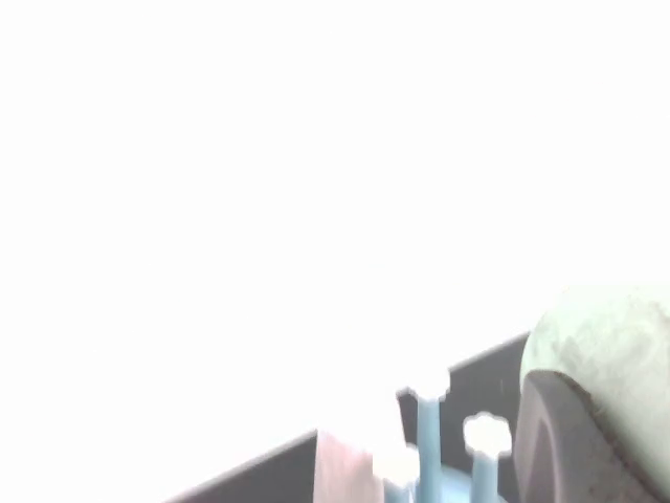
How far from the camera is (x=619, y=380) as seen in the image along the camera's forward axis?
0.341ft

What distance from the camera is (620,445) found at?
0.286ft

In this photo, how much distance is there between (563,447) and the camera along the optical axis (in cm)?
8.7

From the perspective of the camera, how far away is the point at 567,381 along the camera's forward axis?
0.353ft

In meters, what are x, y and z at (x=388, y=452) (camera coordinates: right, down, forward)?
(0.037, 0.141, 0.462)

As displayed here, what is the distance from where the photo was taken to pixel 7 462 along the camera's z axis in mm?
551

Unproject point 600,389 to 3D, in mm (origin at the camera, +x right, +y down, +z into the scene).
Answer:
(43, 22, 106)

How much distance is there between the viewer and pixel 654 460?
9.0 cm

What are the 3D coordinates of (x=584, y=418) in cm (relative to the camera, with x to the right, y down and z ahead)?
(3.6, 2.4, 9.4)

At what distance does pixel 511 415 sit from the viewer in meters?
0.72

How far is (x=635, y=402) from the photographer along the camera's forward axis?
0.324 ft

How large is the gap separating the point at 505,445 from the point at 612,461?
1.359 feet

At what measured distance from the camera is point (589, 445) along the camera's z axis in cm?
8.6
